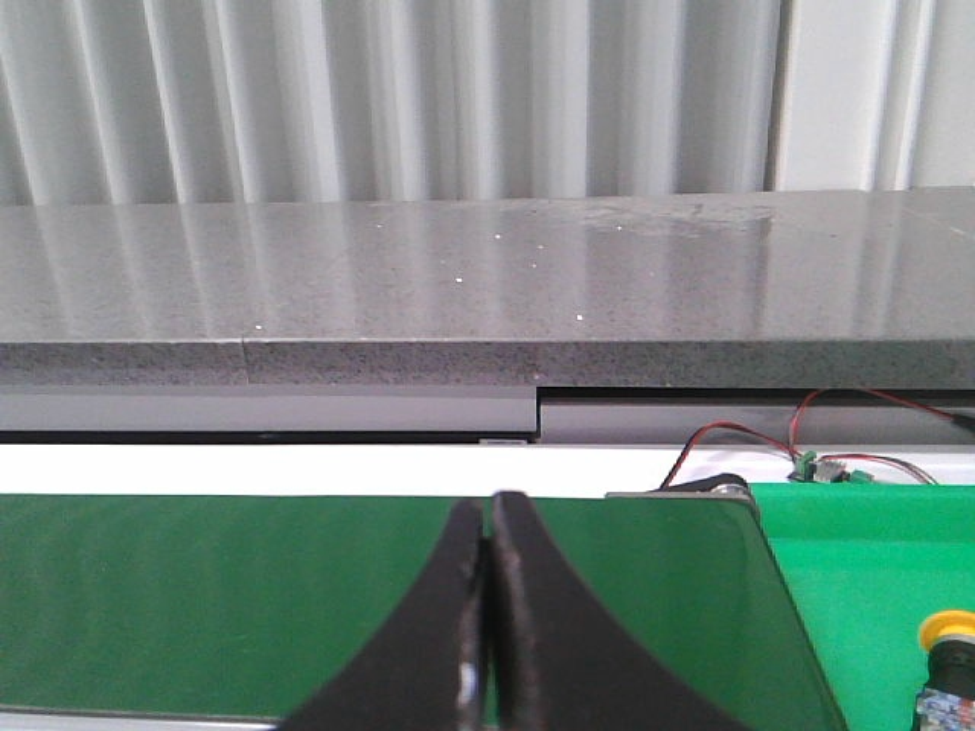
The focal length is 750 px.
### How far are the pincers' tips from the green conveyor belt located at (230, 609)?
approx. 25.8 cm

### How far must the arm move sideways so the gripper is aligned with the button located at (946, 648)?
right: 20.8 cm

### What's the along-axis gap between the gripper tips and the button located at (946, 648)?
approx. 18.0 cm

